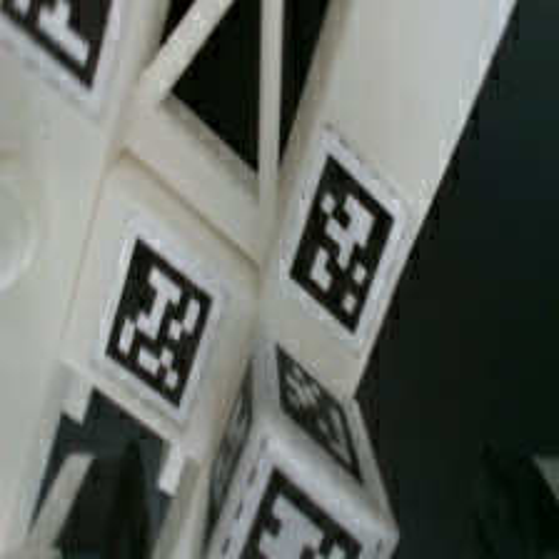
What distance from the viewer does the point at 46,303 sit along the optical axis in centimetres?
9.6

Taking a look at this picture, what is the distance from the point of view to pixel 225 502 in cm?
7.8

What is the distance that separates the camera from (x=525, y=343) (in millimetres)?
203

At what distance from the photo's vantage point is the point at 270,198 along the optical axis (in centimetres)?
10.4

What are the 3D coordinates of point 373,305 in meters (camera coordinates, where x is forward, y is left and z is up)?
(0.105, -0.024, -0.005)

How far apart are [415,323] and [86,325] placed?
0.504 ft

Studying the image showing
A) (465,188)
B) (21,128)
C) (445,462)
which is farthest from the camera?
(445,462)

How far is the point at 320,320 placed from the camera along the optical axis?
10.4 centimetres

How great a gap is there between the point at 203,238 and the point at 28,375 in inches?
1.87

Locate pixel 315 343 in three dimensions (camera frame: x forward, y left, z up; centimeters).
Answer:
(10.5, -0.9, -1.0)

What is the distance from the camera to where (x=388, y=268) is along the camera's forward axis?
0.341 ft

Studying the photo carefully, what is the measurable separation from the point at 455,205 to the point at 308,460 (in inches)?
5.61

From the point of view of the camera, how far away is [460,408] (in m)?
0.209

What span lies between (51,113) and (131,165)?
0.058 ft

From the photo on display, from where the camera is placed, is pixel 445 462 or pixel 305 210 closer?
pixel 305 210

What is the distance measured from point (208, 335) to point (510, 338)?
0.168 meters

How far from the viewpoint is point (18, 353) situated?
9.8 cm

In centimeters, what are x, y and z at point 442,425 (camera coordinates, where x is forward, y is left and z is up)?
(21.2, -8.5, -4.5)

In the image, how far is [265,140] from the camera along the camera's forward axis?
0.101 meters

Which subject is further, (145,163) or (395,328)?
(395,328)

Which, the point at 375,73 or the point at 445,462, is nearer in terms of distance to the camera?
the point at 375,73

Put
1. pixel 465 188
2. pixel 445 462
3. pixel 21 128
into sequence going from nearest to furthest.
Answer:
pixel 21 128
pixel 465 188
pixel 445 462

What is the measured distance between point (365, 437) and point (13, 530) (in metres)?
0.098
